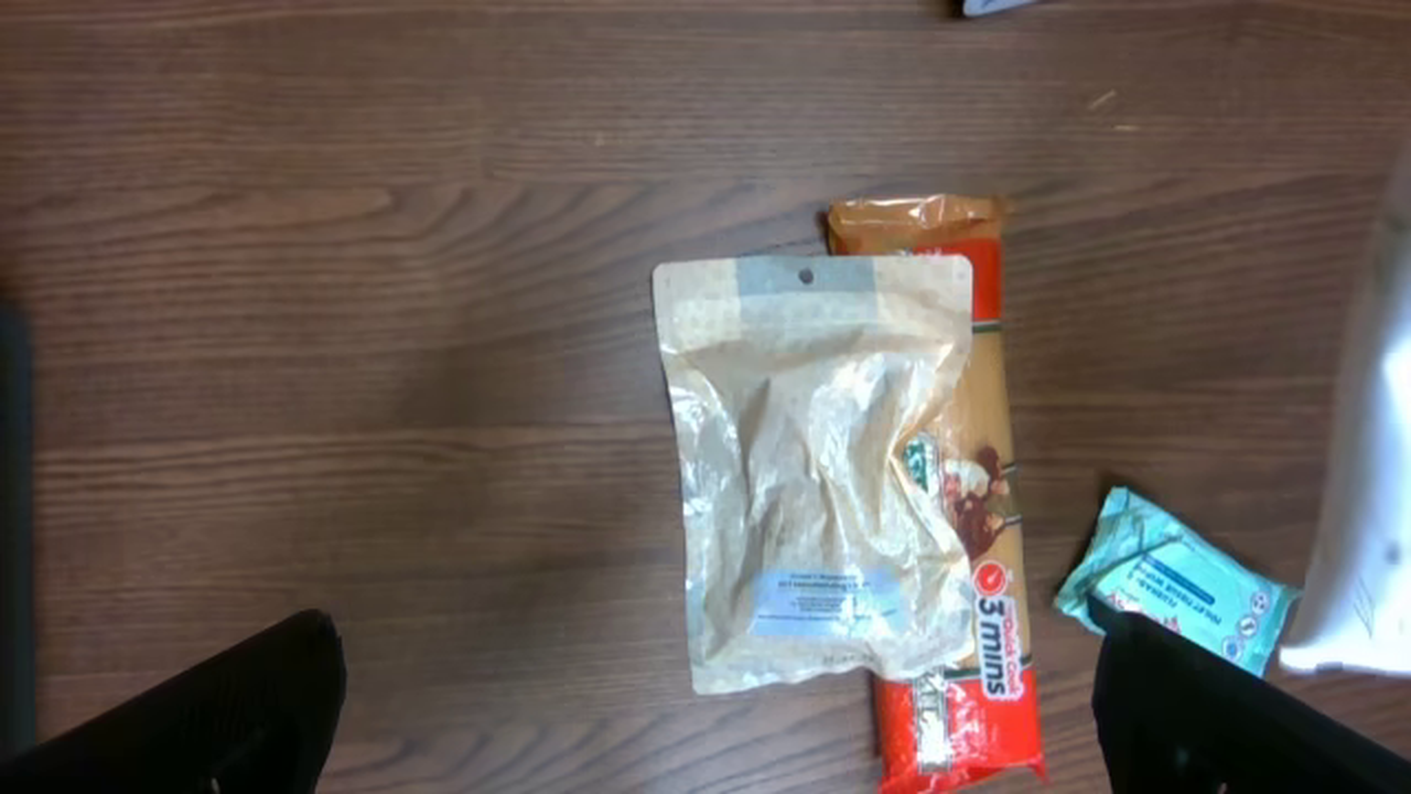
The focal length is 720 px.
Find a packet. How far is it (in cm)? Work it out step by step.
Location: (816, 345)
Edge pixels: (809, 258), (844, 669)
Apparent size = √((844 - 809)² + (669 - 258)²) = 412 px
Physical size ≈ 21.5 cm
Distance = focal length × physical size / apparent size = 720 × 21.5 / 412 = 37.6 cm
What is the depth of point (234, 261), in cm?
35.4
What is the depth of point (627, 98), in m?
0.374
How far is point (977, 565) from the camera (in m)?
0.372
